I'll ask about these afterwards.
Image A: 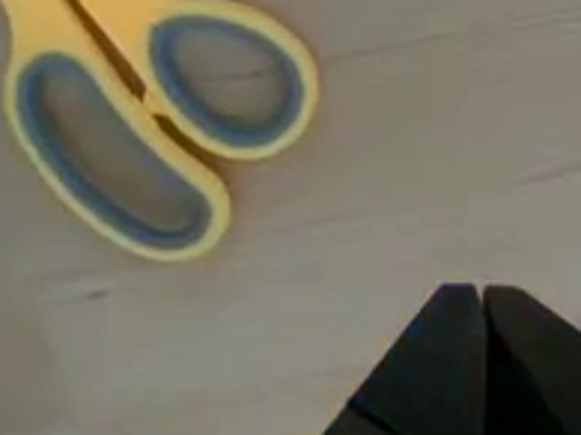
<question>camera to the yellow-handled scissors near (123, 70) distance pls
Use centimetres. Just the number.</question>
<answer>25.8</answer>
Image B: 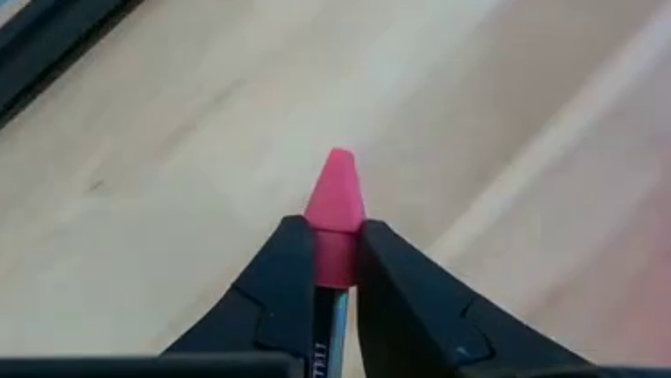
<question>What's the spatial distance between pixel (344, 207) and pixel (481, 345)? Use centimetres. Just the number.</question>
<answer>4.4</answer>
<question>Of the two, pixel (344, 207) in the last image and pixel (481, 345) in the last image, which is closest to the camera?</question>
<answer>pixel (481, 345) in the last image</answer>
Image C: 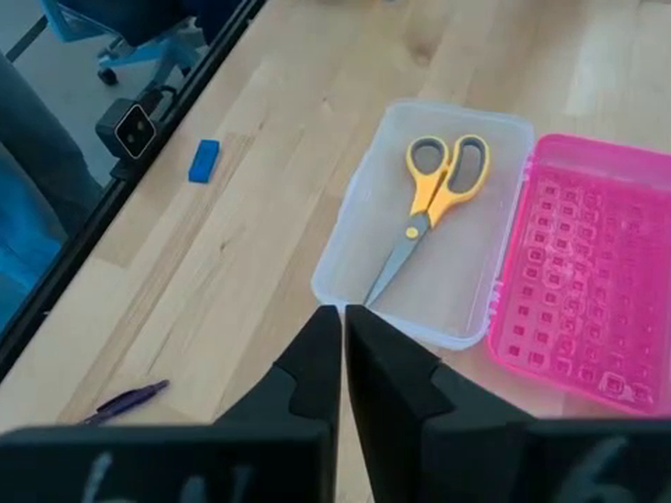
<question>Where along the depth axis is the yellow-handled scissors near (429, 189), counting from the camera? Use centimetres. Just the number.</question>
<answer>41.3</answer>
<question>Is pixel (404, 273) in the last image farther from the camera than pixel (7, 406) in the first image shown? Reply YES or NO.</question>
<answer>YES</answer>
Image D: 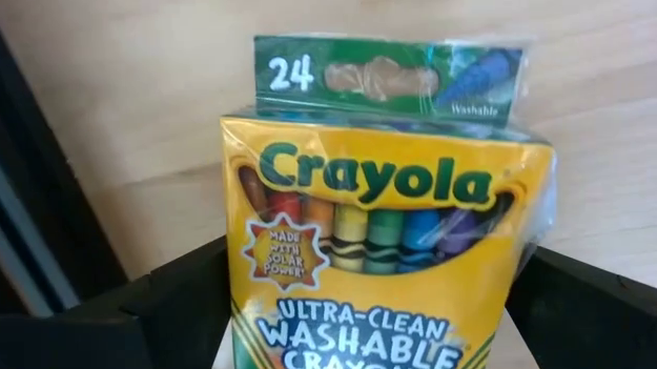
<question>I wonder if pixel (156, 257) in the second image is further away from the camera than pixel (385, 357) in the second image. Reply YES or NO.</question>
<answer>YES</answer>
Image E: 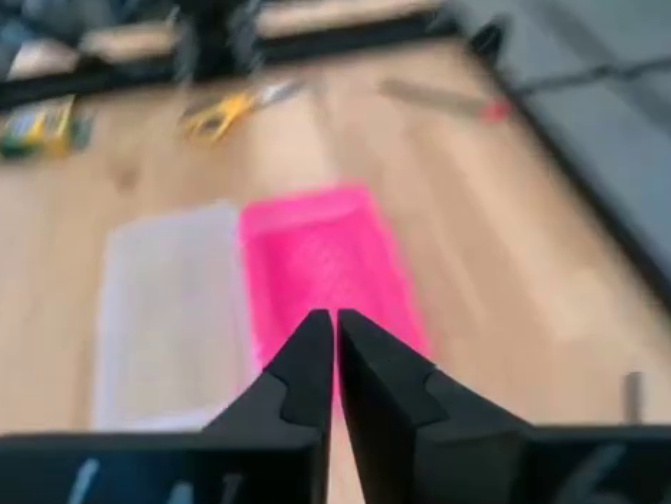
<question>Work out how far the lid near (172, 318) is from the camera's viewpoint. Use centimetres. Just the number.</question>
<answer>43.1</answer>
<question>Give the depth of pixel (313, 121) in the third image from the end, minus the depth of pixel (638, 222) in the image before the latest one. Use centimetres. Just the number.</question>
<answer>38.0</answer>
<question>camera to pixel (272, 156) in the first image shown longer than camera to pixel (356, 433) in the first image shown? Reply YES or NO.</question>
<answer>YES</answer>
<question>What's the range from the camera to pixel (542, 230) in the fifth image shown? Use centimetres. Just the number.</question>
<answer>49.8</answer>
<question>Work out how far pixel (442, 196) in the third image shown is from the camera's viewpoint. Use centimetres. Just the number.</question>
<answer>40.8</answer>
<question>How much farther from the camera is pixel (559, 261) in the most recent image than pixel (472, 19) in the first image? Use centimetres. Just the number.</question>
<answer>21.9</answer>
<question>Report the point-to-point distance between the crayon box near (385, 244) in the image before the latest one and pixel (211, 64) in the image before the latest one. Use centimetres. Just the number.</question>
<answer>7.4</answer>
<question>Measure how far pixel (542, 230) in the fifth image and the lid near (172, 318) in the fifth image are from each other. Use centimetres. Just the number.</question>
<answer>38.5</answer>
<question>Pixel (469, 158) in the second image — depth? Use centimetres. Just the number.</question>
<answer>22.6</answer>
